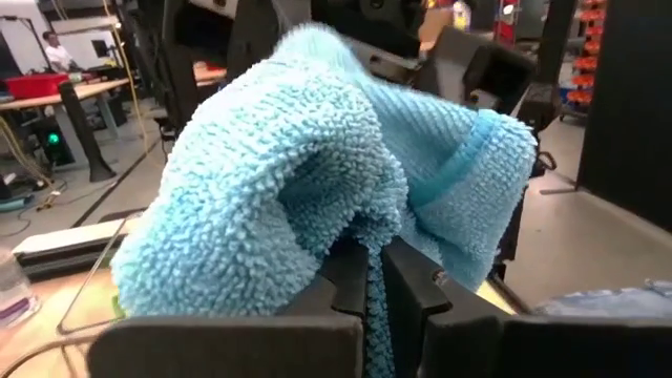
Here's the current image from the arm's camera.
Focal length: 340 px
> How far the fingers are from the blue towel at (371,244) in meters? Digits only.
0.018
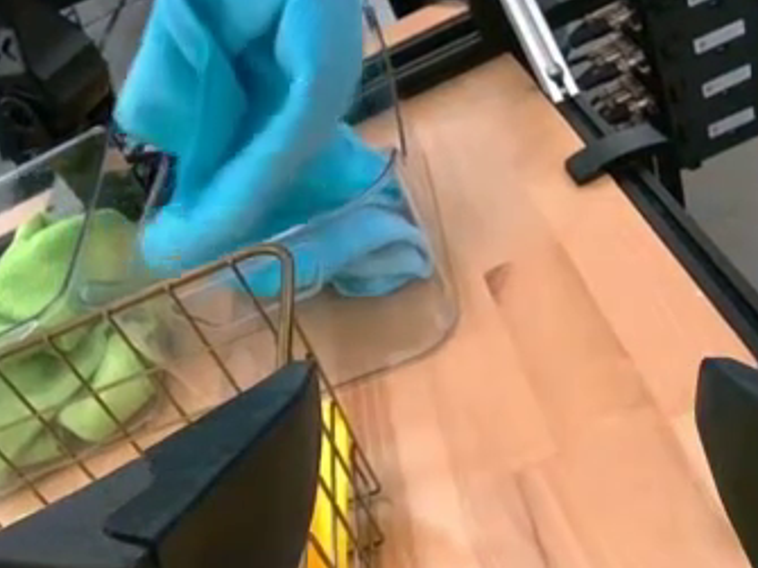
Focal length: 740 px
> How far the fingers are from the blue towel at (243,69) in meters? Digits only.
0.295
